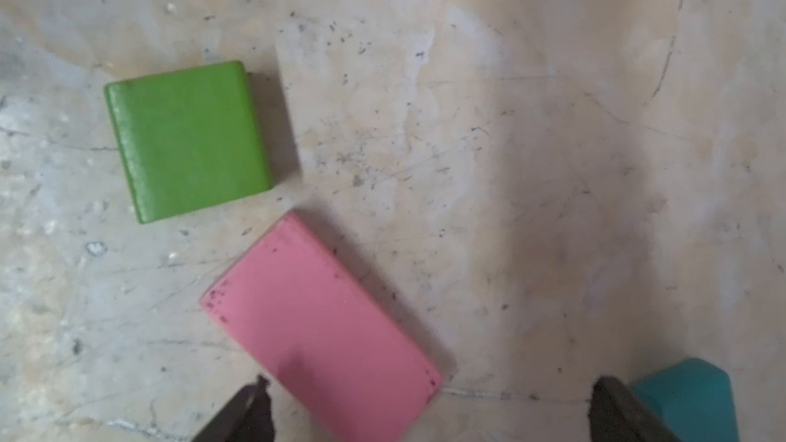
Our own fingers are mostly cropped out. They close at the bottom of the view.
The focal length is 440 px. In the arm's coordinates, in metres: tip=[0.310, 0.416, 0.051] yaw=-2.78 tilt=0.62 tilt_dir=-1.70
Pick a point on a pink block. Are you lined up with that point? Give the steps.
Pink block: pixel (324, 335)
Spot straight below the gripper: (400, 383)
Offset right in the image ~ -0.020 m
Offset up in the image ~ 0.013 m
Image right, in the arm's axes = (cos(yaw), sin(yaw)) = (cos(-2.78), sin(-2.78)) = (-0.935, -0.354)
Image up, in the arm's axes = (-sin(yaw), cos(yaw)) = (0.354, -0.935)
Move = offset right * image right + offset up * image up = -0.020 * (-0.935, -0.354) + 0.013 * (0.354, -0.935) = (0.023, -0.005) m
Target = tip + move = (0.310, 0.416) + (0.023, -0.005) = (0.333, 0.411) m
Length of the move = sqrt(0.023**2 + (-0.005)**2) = 0.024 m
Lined up (within 0.02 m)? 0.024 >= 0.02, so no
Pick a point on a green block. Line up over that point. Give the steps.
Green block: pixel (189, 143)
Spot straight below the gripper: (400, 383)
Offset right in the image ~ -0.052 m
Offset up in the image ~ 0.057 m
Image right, in the arm's axes = (cos(yaw), sin(yaw)) = (cos(-2.78), sin(-2.78)) = (-0.935, -0.354)
Image up, in the arm's axes = (-sin(yaw), cos(yaw)) = (0.354, -0.935)
Move = offset right * image right + offset up * image up = -0.052 * (-0.935, -0.354) + 0.057 * (0.354, -0.935) = (0.069, -0.035) m
Target = tip + move = (0.310, 0.416) + (0.069, -0.035) = (0.379, 0.381) m
Length of the move = sqrt(0.069**2 + (-0.035)**2) = 0.077 m
Lined up already (within 0.02 m)? 0.077 >= 0.02, so no
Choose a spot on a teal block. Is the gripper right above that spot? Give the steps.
Teal block: pixel (689, 407)
Spot straight below the gripper: (400, 383)
Offset right in the image ~ 0.098 m
Offset up in the image ~ -0.018 m
Image right, in the arm's axes = (cos(yaw), sin(yaw)) = (cos(-2.78), sin(-2.78)) = (-0.935, -0.354)
Image up, in the arm's axes = (-sin(yaw), cos(yaw)) = (0.354, -0.935)
Move = offset right * image right + offset up * image up = 0.098 * (-0.935, -0.354) + (-0.018) * (0.354, -0.935) = (-0.098, -0.018) m
Target = tip + move = (0.310, 0.416) + (-0.098, -0.018) = (0.212, 0.398) m
Length of the move = sqrt((-0.098)**2 + (-0.018)**2) = 0.100 m
Lined up (within 0.02 m)? 0.100 >= 0.02, so no
